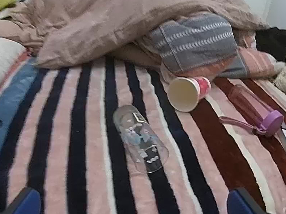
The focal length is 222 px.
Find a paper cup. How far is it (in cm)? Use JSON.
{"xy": [187, 93], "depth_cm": 50.4}
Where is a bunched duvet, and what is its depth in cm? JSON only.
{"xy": [135, 14], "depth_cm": 63.1}
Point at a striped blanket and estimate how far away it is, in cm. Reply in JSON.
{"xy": [99, 205], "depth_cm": 31.2}
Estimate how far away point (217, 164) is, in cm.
40.0
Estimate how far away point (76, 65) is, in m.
0.678
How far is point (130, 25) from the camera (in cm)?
63.5
